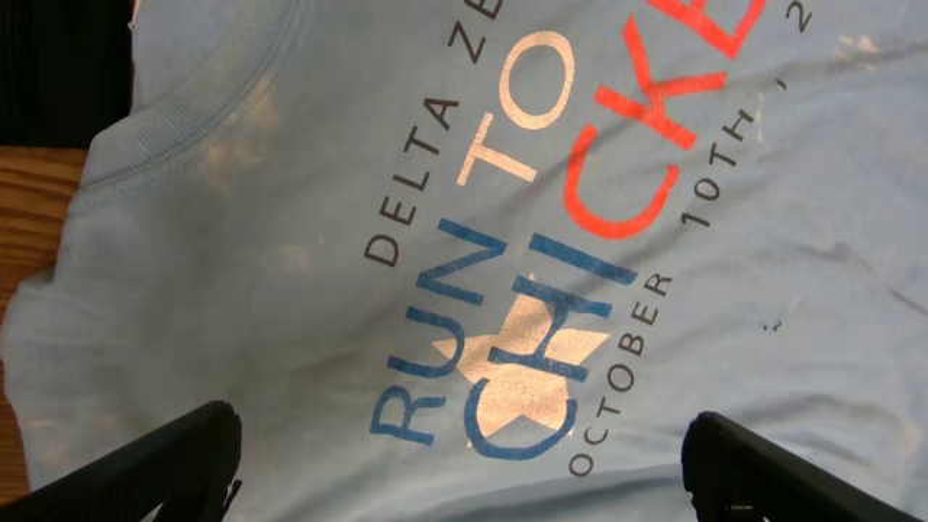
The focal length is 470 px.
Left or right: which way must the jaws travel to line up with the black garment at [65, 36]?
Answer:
left
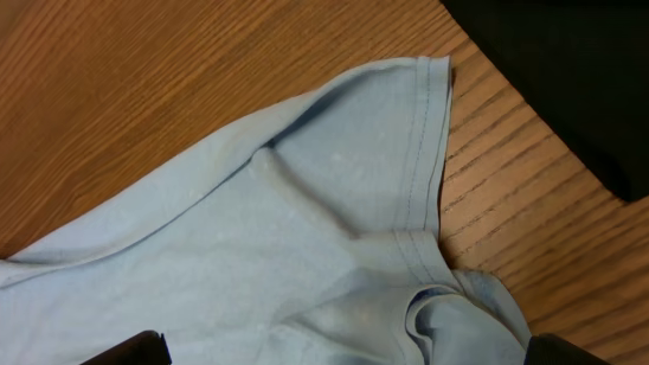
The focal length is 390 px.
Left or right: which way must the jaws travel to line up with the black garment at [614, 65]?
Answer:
right
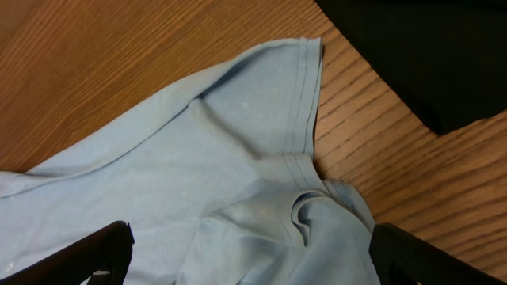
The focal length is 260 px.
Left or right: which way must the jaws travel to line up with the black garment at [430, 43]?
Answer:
right
